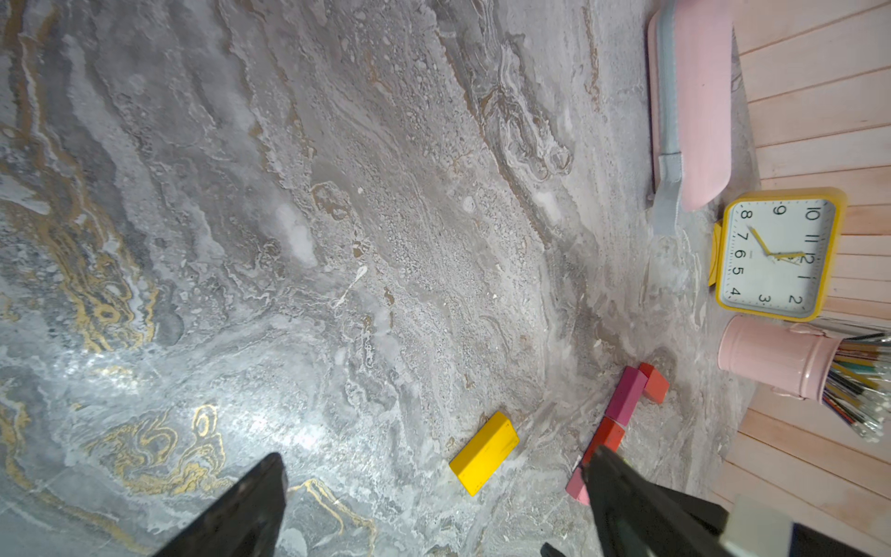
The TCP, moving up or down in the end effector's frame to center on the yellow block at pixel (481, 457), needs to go 14 cm down.
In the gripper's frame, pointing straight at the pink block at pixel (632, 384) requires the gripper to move down.
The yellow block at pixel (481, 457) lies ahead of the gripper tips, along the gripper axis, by 10 cm.
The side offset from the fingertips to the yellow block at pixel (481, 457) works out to 3 cm to the right.
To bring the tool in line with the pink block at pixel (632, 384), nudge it right.
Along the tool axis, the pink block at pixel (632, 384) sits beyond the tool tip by 21 cm.
